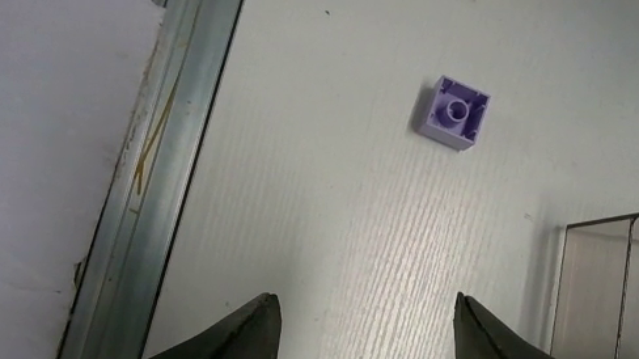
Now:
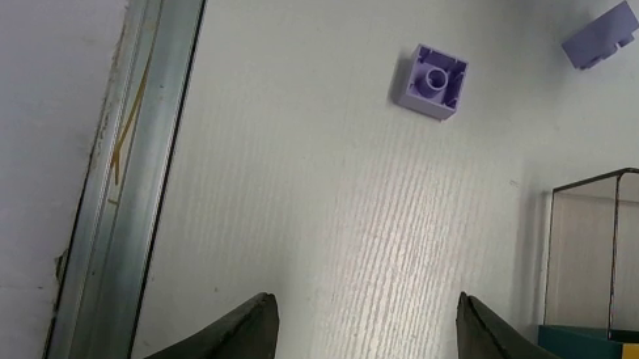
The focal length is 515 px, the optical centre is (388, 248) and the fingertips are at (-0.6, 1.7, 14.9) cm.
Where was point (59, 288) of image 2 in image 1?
[76, 293]
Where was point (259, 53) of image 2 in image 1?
[285, 75]
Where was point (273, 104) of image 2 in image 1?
[295, 126]
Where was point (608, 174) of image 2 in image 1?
[622, 217]
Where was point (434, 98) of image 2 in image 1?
[453, 129]
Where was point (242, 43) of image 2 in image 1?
[270, 65]
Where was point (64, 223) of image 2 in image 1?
[86, 230]
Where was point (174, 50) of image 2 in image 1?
[204, 68]
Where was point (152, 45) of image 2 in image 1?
[183, 61]
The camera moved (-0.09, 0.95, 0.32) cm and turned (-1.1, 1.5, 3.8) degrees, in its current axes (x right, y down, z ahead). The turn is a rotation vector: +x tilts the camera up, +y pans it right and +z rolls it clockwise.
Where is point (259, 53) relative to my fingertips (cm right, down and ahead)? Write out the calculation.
Match in image 1: (285, 75)
Lens distortion: small
Without the rotation = (285, 75) rotated by (1.1, -1.5, -3.8) degrees = (258, 71)
Shift in y = 71 - 53 = 18 px
Pixels from centre = 71 - 248 = -177 px
Depth = (focal length × move down - pixels from centre × move ahead) / shift = (515 × 0.95 - (-177) × 0.32) / 18 = (489.25 - (-56.64)) / 18 = 545.89 / 18 = 30.3 cm
Right of the camera = (x - centre x) × depth / focal length = (259 - 388) × 30.3 / 515 = -7.6 cm
Down from the camera = (y - centre y) × depth / focal length = (53 - 248) × 30.3 / 515 = -11.5 cm
Offset = (right, down, depth) - fingertips = (-7.6, -11.5, 30.3) - (-0.6, 1.7, 14.9) = (-7.0, -13.2, 15.4) cm
Between the fingers? no
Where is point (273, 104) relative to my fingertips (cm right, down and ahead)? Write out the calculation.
Match in image 1: (295, 126)
Lens distortion: small
Without the rotation = (295, 126) rotated by (1.1, -1.5, -3.8) degrees = (272, 122)
Shift in y = 122 - 104 = 18 px
Pixels from centre = 122 - 248 = -126 px
Depth = (focal length × move down - pixels from centre × move ahead) / shift = (515 × 0.95 - (-126) × 0.32) / 18 = (489.25 - (-40.32)) / 18 = 529.57 / 18 = 29.4 cm
Right of the camera = (x - centre x) × depth / focal length = (273 - 388) × 29.4 / 515 = -6.6 cm
Down from the camera = (y - centre y) × depth / focal length = (104 - 248) × 29.4 / 515 = -8.2 cm
Offset = (right, down, depth) - fingertips = (-6.6, -8.2, 29.4) - (-0.6, 1.7, 14.9) = (-6.0, -9.9, 14.5) cm
Between the fingers? no
